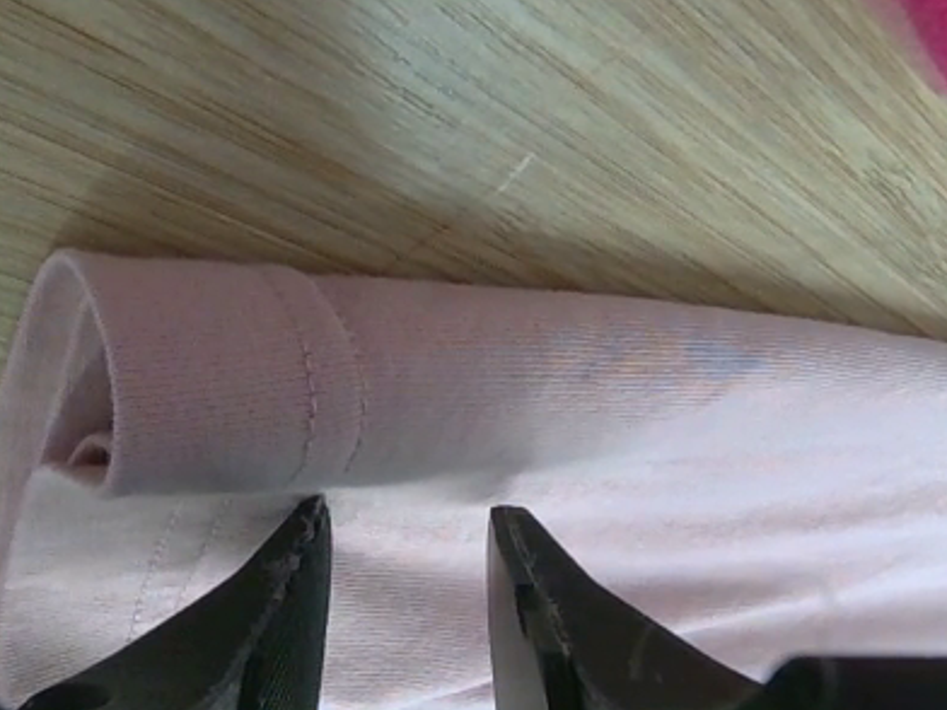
Question: Along the approach direction, how far is the cloth at (788, 489) past the fingertips (centimeters)?
Answer: 2.2 cm more.

Question: how far left or right do the fingers have to go to be in line with the cloth at (788, 489)
Give it in centimeters.
Answer: Just about 7.3 cm right.

